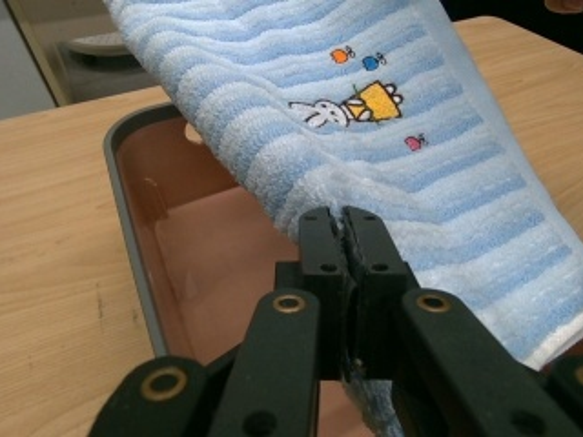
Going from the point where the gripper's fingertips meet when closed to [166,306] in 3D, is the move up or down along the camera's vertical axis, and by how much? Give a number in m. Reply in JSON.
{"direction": "down", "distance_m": 0.038}

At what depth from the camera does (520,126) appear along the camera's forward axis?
0.415 m

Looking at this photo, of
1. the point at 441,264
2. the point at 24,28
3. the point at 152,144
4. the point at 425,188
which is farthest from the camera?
the point at 24,28

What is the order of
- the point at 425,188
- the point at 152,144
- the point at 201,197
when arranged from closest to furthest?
the point at 425,188 < the point at 152,144 < the point at 201,197

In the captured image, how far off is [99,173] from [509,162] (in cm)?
32.8

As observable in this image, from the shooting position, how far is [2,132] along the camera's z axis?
406 mm

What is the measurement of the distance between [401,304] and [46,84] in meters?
1.455

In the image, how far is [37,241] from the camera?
0.304 metres

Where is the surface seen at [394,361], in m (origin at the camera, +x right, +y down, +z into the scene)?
(0.021, 0.029, 0.080)

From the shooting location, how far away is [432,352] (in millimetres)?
58

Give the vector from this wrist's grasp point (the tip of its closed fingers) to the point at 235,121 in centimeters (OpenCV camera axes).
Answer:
(-3.0, -4.2, 2.8)

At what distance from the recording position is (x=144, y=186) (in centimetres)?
29.1

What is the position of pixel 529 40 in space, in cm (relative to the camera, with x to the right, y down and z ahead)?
(34.4, -25.7, 56.5)

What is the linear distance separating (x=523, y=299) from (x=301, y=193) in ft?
0.312

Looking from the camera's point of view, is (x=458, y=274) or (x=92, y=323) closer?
(x=458, y=274)

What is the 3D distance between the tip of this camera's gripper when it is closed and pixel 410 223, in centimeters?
5.2

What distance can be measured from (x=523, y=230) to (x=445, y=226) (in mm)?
33

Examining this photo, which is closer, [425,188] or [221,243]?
[425,188]

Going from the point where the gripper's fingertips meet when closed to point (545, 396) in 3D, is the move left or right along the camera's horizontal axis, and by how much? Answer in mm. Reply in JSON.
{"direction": "right", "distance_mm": 21}

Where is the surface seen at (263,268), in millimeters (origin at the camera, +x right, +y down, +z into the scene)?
(-20, 36, 285)

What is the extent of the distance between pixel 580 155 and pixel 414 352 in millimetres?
416

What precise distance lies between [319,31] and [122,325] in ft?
0.694

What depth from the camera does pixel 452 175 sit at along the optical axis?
0.555 ft

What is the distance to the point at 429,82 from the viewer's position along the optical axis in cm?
18.4

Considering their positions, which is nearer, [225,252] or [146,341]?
[146,341]

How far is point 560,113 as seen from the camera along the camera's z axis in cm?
43.2

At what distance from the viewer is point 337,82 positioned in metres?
0.186
